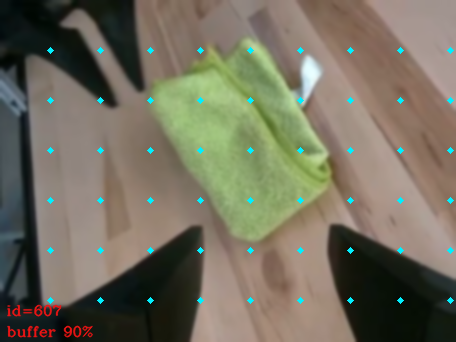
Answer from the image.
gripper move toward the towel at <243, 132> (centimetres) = left: 0.8 / up: 1.0 / forward: 12.6
